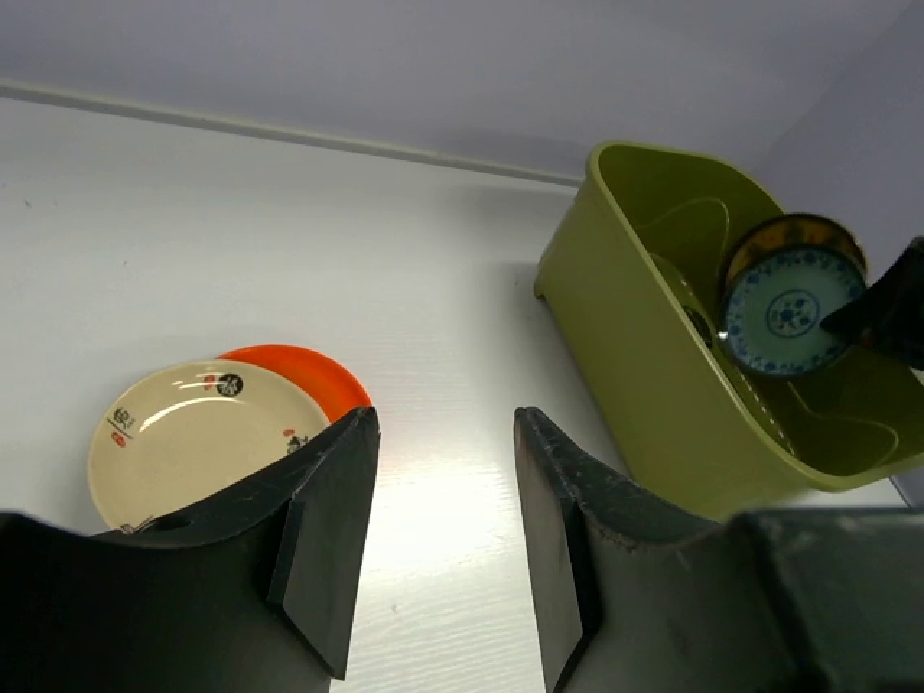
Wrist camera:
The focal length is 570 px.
<question>Am I to the right of the orange-red plate @ column 328, row 383, meaning I should slide left? Format: JSON</question>
<answer>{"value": true}</answer>
<question>If we only count the gripper's forward direction, how far is the orange-red plate @ column 328, row 383 from the fingertips in m? Format: JSON</question>
<answer>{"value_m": 0.171}</answer>
<question>Estimate how much forward motion is left before the fingertips draw even with the beige plate @ column 197, row 426. Report lengths in m. Format: JSON</question>
<answer>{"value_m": 0.126}</answer>
<question>How far does the beige plate @ column 197, row 426 sit to either side of the jaws in m? Format: JSON Count right as positive.</question>
<answer>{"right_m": -0.181}</answer>
